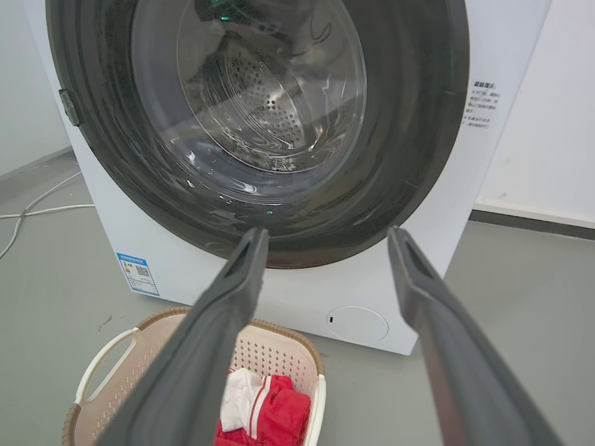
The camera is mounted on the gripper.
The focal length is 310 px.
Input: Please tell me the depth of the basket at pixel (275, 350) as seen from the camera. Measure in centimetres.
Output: 50.9 centimetres
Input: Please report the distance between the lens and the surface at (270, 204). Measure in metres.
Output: 0.439 metres
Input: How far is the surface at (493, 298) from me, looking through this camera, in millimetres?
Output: 718 millimetres
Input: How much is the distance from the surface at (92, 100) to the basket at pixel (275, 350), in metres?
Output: 0.448 metres
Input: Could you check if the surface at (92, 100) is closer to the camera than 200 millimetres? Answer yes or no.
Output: No
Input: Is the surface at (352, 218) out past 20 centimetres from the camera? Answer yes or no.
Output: Yes
